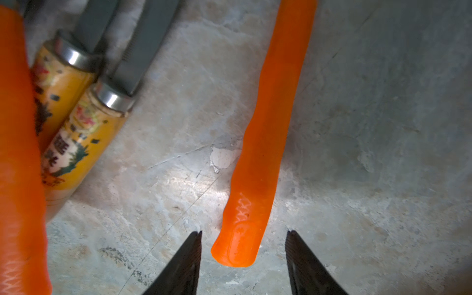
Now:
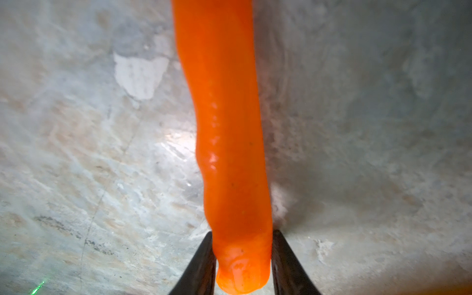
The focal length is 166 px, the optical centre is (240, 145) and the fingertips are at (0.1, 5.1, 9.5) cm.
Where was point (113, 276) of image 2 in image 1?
out of view
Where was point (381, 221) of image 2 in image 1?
[365, 247]
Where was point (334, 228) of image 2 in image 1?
[335, 253]
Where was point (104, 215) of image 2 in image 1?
[162, 246]
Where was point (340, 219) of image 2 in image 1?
[338, 246]
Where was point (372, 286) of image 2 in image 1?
out of view
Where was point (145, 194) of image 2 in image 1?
[202, 228]
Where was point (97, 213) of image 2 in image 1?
[157, 243]
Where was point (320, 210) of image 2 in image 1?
[324, 239]
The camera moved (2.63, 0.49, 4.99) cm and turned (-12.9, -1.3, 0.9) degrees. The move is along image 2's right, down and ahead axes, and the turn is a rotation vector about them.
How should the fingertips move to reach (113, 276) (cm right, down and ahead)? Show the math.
In image 1: out of view, so can't triangulate
Estimated depth ≈ 16.4 cm
Right of the camera ≈ -12.6 cm
Down from the camera ≈ 12.1 cm
Offset = (right, down, depth) - fingertips = (-12.6, 12.1, 16.4) - (0.1, 5.1, 9.5) = (-12.7, 7.0, 6.9) cm
Would closing now pinch that exact spot? no
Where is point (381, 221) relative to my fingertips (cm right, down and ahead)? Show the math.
In image 1: (365, 247)
Lens distortion: small, but non-square pixels can throw off triangulation
Estimated depth ≈ 7.8 cm
Right of the camera ≈ 6.7 cm
Down from the camera ≈ 3.3 cm
Offset = (right, down, depth) - fingertips = (6.7, 3.3, 7.8) - (0.1, 5.1, 9.5) = (6.6, -1.8, -1.7) cm
Would closing now pinch that exact spot? no
